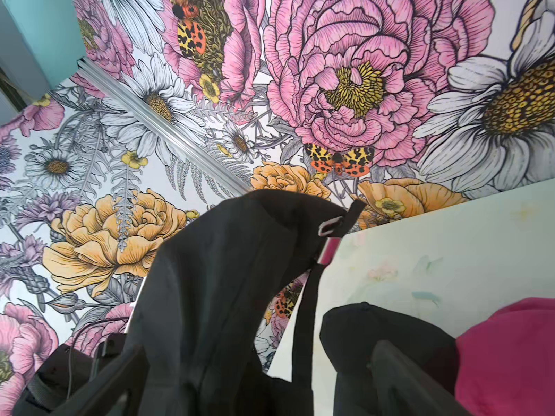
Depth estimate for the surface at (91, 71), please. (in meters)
0.657 meters
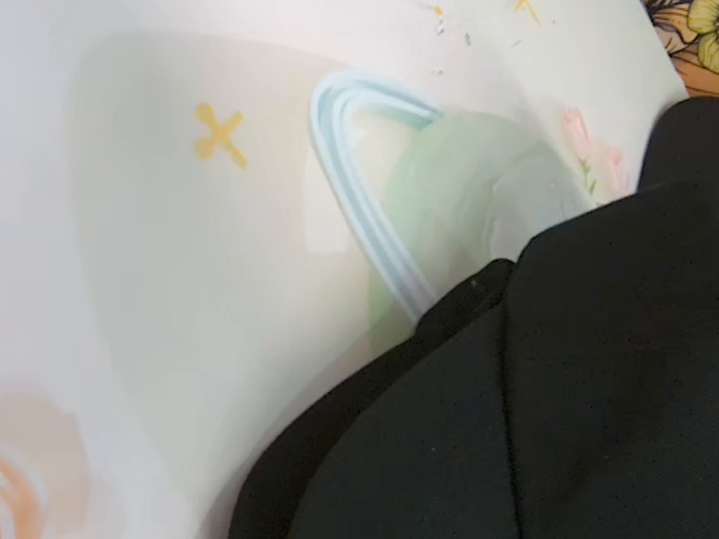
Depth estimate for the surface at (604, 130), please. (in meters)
0.394 meters
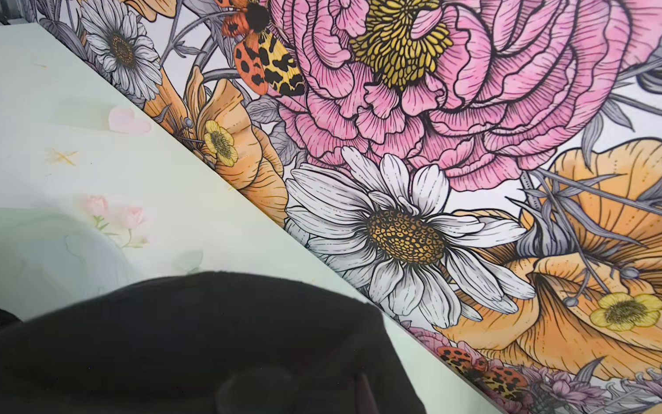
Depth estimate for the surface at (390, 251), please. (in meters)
0.407 meters
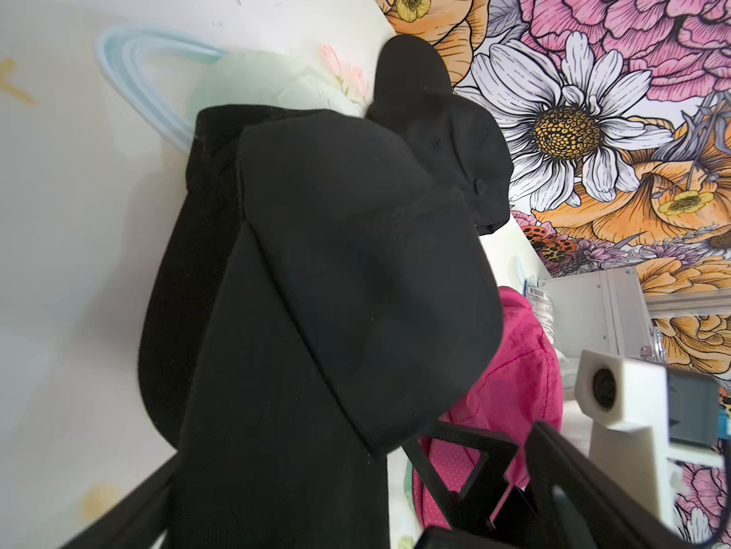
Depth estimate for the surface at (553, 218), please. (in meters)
0.594 meters
